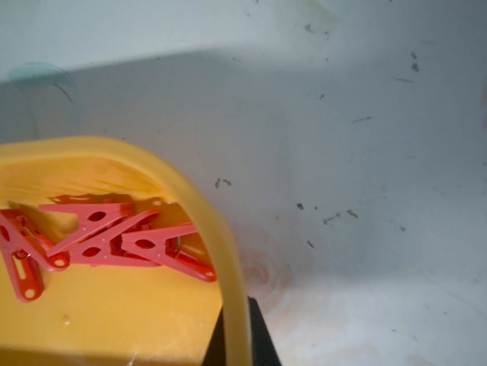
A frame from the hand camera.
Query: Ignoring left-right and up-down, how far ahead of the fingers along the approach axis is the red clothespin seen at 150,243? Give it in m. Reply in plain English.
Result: The forward distance from the fingertips along the approach axis to the red clothespin seen at 150,243 is 0.027m.
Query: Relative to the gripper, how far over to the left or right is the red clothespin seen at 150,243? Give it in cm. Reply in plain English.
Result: Laterally, the red clothespin seen at 150,243 lies away from the gripper tips by 4.8cm to the left.
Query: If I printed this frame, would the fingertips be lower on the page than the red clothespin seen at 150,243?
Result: Yes.
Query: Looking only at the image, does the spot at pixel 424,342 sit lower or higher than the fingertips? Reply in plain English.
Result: The spot at pixel 424,342 is lower in the image.
